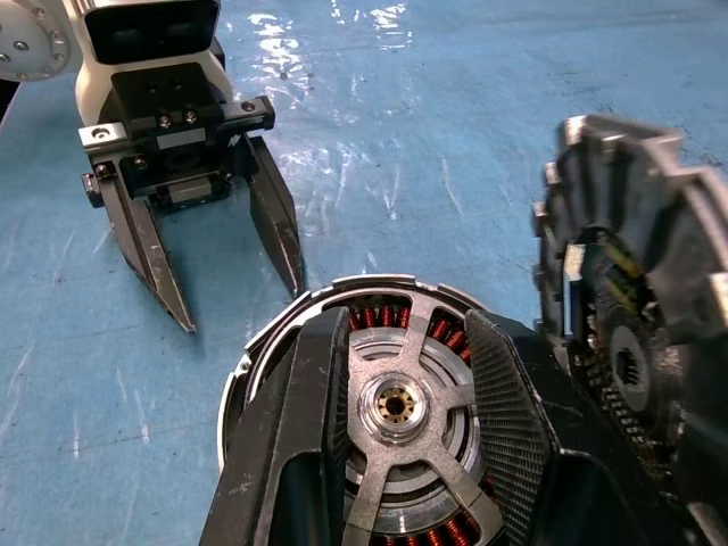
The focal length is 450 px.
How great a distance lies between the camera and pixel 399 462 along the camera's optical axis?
0.096 metres

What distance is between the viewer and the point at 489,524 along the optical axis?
89mm

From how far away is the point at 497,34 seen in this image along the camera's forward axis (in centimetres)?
33.0

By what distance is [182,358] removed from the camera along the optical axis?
0.165 metres

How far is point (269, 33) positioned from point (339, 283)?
11.01 inches

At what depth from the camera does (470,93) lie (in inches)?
11.04

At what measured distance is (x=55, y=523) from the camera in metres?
0.134

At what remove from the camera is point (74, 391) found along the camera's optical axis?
157 millimetres

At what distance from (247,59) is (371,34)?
9.2 centimetres

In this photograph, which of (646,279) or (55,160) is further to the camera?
(55,160)

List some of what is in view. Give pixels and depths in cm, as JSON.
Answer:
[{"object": "spoked rotor", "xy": [397, 399], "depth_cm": 10.4}, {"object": "lid", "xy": [637, 296], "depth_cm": 6.5}]

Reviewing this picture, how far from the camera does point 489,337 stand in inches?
3.47

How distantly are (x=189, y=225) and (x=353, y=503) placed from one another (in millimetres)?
154

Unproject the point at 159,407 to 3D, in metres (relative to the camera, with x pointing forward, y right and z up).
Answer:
(0.154, -0.067, -0.045)

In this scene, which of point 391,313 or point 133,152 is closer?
point 391,313

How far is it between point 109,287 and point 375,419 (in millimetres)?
136

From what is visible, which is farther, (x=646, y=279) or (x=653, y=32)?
(x=653, y=32)

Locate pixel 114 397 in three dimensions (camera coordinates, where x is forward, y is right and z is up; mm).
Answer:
(156, -84, -42)
